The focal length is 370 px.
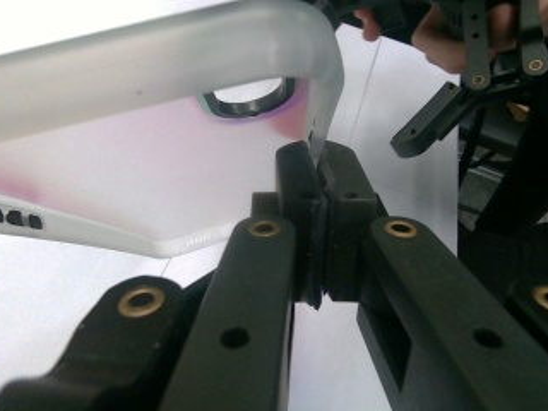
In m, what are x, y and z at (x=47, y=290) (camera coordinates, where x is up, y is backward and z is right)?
(-0.051, -0.225, -0.135)

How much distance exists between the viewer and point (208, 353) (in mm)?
52

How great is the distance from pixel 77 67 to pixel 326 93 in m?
0.06

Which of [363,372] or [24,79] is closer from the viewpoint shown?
[24,79]

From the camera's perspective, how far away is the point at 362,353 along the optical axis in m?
0.23

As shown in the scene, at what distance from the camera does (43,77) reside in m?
0.07

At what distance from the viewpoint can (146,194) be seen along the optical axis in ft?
0.52

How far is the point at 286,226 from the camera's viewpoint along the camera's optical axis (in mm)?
81

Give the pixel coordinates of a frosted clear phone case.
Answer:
(137, 154)

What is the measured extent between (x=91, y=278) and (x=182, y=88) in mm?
197

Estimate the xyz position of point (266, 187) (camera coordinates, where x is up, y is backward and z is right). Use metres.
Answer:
(0.008, -0.168, -0.003)

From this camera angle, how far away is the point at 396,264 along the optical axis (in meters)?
0.07

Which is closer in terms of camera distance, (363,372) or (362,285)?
(362,285)

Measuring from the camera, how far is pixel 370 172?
0.33 metres

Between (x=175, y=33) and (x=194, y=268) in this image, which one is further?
(x=194, y=268)

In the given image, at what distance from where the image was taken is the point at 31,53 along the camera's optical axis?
0.229 ft

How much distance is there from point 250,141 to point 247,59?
0.193 feet

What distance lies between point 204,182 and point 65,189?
5.1 centimetres
